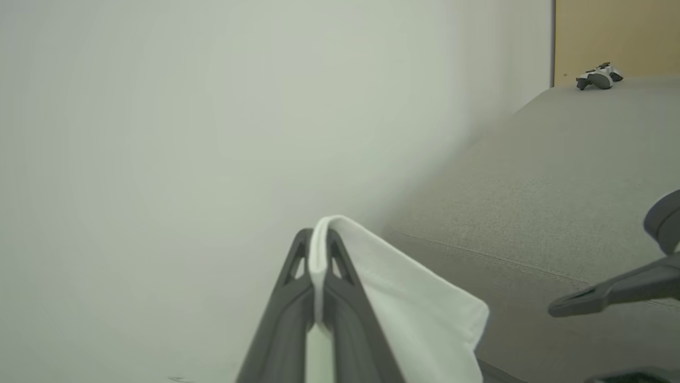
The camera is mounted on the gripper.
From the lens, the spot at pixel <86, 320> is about 504 mm away.
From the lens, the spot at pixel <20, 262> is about 434 mm away.
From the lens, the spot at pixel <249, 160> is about 664 mm away.
